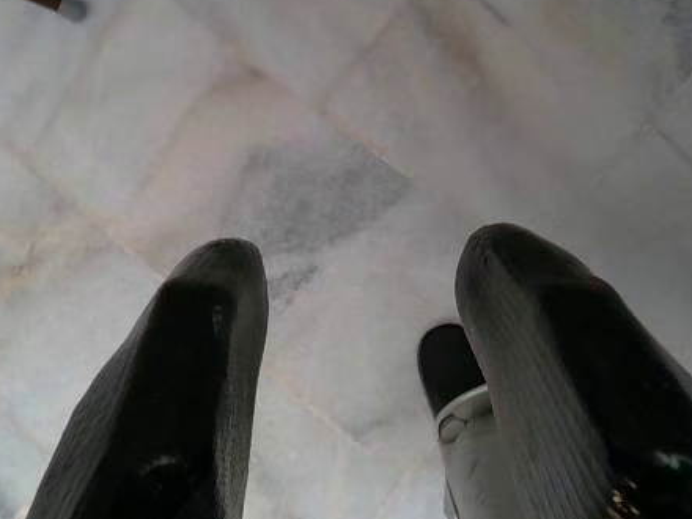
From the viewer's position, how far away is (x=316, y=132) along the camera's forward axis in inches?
28.01

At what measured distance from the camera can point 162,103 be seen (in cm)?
73.8

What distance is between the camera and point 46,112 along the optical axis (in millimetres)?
759

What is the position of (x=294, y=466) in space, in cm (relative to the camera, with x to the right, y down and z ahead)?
(-5.5, 21.6, 68.0)

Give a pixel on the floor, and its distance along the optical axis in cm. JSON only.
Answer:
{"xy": [282, 76], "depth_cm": 72.3}

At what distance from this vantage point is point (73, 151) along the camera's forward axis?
74.7cm

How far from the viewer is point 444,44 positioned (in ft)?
2.316

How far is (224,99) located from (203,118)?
0.107 ft

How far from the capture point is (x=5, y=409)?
72.4 centimetres

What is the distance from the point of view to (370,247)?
2.271 ft

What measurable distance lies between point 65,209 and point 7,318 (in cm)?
14.4

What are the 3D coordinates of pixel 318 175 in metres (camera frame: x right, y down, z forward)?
(-0.032, -0.095, 0.706)

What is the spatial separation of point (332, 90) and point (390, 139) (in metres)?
0.089

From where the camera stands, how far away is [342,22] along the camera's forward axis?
2.367 feet

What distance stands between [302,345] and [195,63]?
35.5 cm
